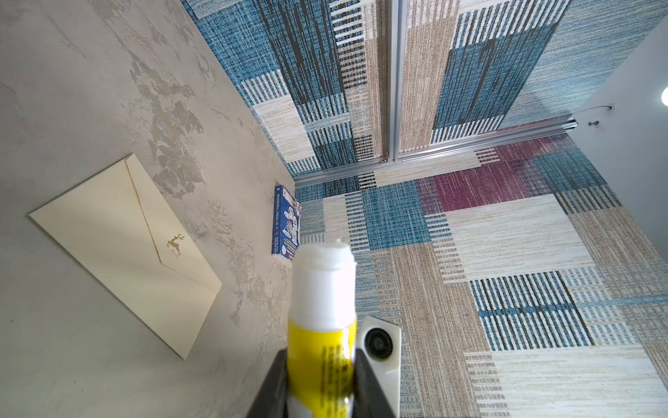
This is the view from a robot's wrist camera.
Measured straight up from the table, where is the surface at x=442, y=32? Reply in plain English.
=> It's 0.47 m up.
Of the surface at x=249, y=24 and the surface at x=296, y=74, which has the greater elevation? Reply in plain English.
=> It's the surface at x=296, y=74.
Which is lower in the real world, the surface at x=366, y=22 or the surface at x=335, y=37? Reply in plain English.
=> It's the surface at x=335, y=37.
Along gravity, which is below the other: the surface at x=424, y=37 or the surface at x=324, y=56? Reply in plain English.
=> The surface at x=324, y=56 is lower.
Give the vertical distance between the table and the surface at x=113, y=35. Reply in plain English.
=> It's 0.00 m up.
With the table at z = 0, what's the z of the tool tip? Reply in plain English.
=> The tips are 0.23 m up.
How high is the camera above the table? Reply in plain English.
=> It's 0.25 m up.
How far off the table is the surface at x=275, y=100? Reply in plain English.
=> Its height is 0.06 m.
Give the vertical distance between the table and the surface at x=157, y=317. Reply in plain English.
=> It's 0.00 m up.
